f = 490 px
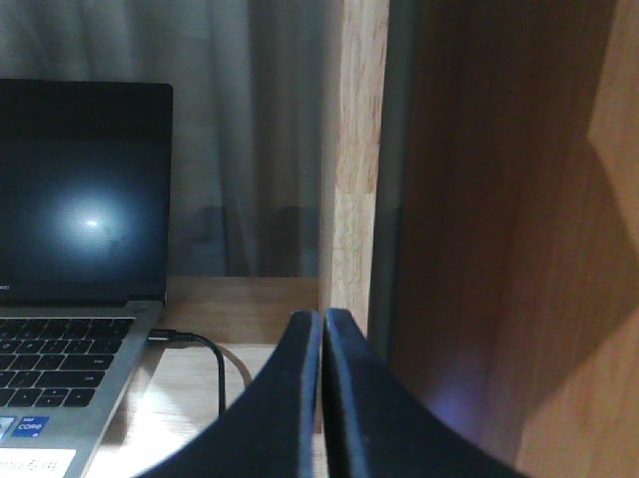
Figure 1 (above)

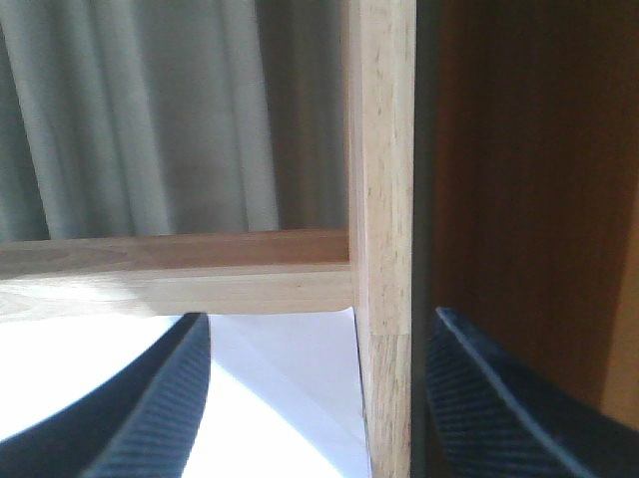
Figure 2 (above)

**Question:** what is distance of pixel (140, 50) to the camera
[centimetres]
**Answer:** 52.2

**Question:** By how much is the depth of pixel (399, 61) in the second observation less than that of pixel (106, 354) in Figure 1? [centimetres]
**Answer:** 27.1

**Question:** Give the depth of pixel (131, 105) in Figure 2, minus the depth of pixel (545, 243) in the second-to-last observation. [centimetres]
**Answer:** 20.0

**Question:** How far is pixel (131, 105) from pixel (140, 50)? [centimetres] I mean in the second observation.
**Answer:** 6.0

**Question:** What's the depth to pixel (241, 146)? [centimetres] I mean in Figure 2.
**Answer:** 55.8

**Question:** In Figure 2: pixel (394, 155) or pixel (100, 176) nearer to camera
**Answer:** pixel (394, 155)

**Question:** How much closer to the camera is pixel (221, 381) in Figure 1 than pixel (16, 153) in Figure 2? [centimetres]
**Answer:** 15.5

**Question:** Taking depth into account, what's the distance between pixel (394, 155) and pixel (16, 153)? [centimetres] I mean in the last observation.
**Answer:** 54.7

